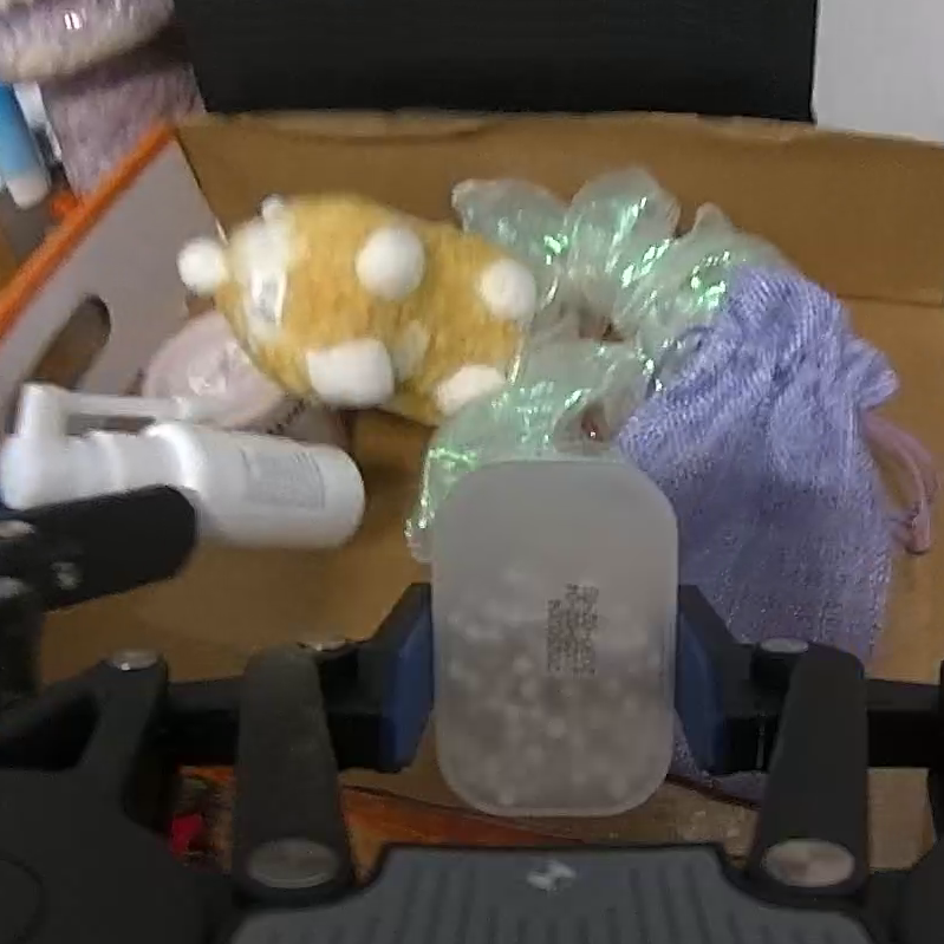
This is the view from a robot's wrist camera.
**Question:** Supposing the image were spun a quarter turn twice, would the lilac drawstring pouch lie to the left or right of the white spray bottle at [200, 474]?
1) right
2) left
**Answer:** 2)

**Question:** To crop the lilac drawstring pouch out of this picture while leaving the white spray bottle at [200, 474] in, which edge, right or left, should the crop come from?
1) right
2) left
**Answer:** 1)

